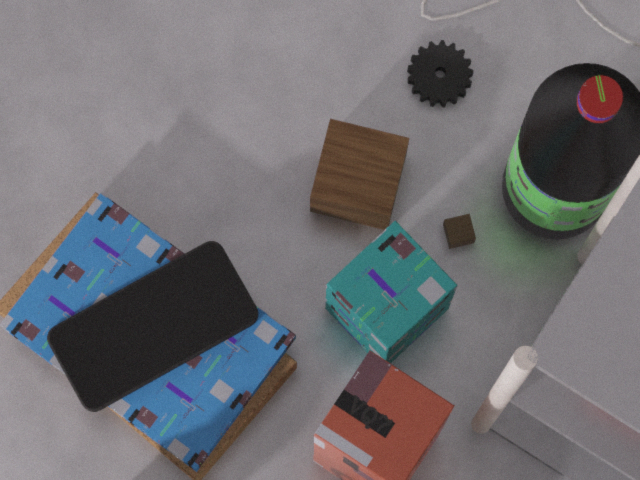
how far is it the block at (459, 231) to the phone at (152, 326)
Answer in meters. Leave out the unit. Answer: 0.3
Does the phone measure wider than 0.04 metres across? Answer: Yes
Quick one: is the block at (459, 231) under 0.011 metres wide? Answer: No
